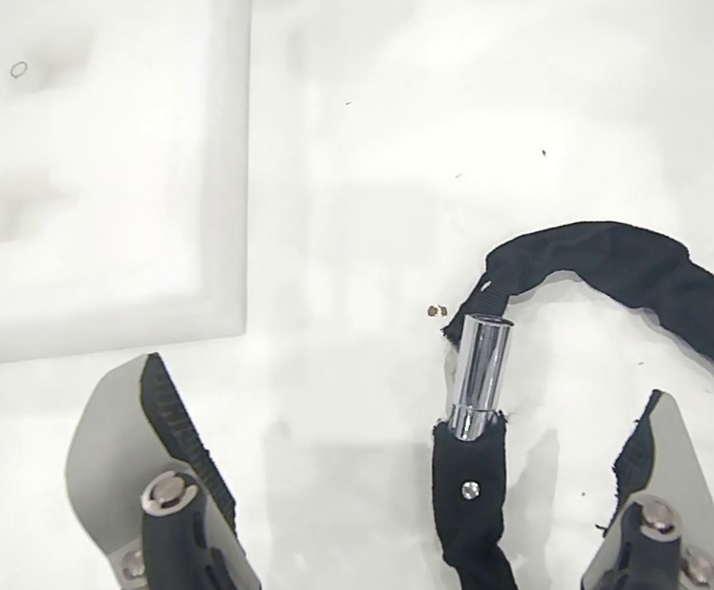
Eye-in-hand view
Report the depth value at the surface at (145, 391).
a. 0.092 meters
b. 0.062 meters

a

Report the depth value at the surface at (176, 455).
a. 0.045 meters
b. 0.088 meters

b

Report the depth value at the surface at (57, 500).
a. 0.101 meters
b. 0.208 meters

b

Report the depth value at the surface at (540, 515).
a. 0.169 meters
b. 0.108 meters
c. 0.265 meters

a

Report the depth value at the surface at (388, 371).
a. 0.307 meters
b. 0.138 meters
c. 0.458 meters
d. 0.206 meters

d

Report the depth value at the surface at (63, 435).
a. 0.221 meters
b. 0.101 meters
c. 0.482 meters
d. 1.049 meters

a

